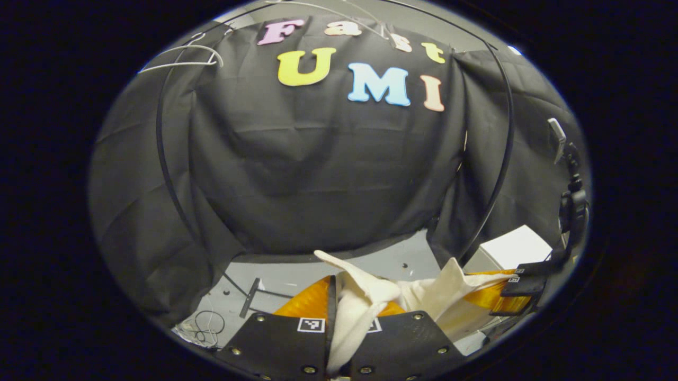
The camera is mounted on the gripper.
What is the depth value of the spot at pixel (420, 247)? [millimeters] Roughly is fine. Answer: around 1049 mm
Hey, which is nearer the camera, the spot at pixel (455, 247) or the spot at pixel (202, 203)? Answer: the spot at pixel (202, 203)
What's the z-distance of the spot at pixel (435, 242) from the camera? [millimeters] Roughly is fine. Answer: around 1066 mm
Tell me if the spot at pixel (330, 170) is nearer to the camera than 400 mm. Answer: no
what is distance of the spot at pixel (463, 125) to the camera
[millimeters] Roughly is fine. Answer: around 740 mm
